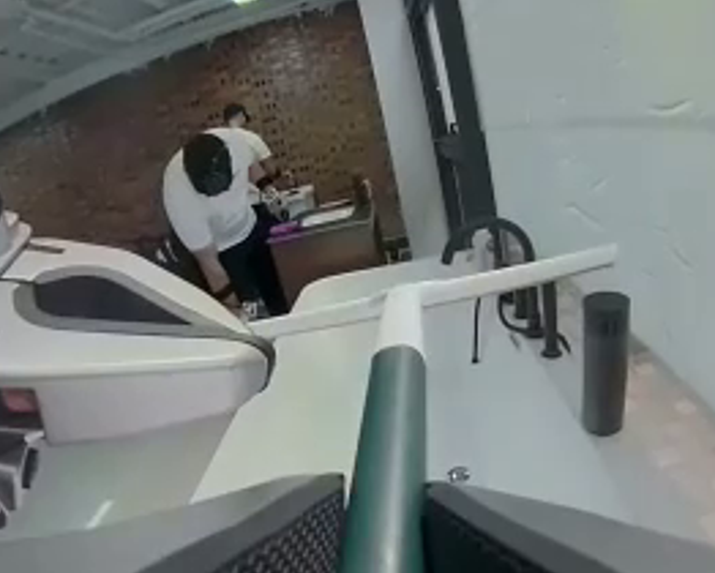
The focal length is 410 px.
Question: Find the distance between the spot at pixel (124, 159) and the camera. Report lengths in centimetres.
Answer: From the lens, the spot at pixel (124, 159) is about 382.3 cm away.

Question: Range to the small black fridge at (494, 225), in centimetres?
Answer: I can't spot any small black fridge.

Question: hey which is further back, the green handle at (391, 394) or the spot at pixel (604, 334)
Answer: Of the two, the green handle at (391, 394) and the spot at pixel (604, 334), the farther is the spot at pixel (604, 334).

